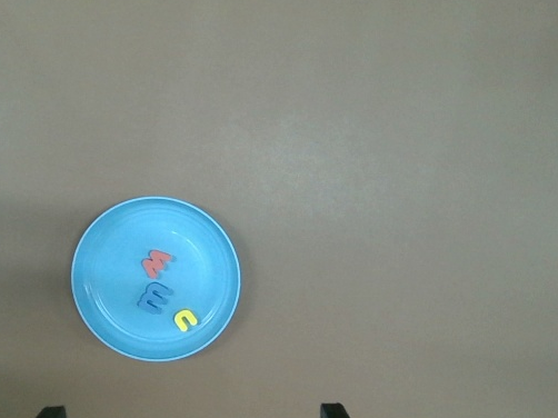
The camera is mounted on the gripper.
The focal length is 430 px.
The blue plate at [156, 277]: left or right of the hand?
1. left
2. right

1

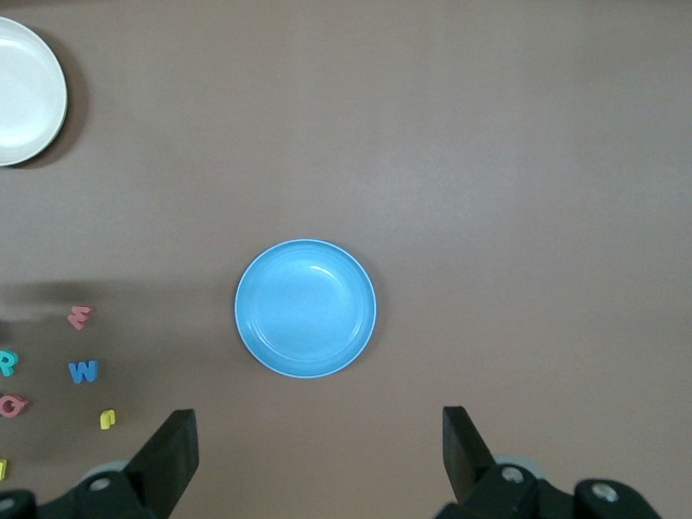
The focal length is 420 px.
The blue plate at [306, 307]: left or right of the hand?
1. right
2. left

2

